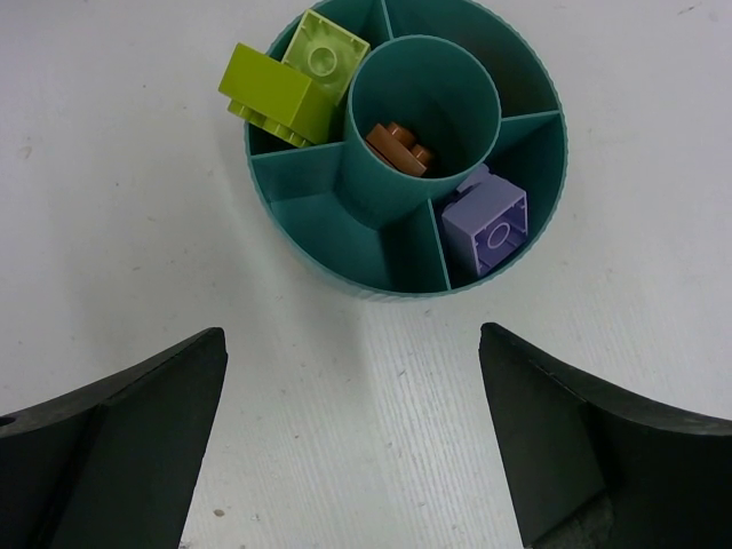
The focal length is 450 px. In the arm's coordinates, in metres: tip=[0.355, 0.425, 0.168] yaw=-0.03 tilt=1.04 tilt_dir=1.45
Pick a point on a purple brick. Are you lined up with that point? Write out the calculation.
Purple brick: at (486, 222)
Going straight down, the gripper lands at: (327, 342)
Gap right in the image ≈ 0.058 m
Gap up in the image ≈ 0.047 m
Image right, in the arm's axes = (cos(yaw), sin(yaw)) = (cos(-0.03), sin(-0.03)) = (1.000, -0.030)
Image up, in the arm's axes = (-sin(yaw), cos(yaw)) = (0.030, 1.000)
Move = gap right × image right + gap up × image up = 0.058 × (1.000, -0.030) + 0.047 × (0.030, 1.000) = (0.059, 0.045) m
Target = tip + move = (0.355, 0.425) + (0.059, 0.045) = (0.414, 0.470) m
Distance to move = √(0.059² + 0.045²) = 0.074 m
Lined up (within 0.02 m)? 0.074 ≥ 0.02, so no
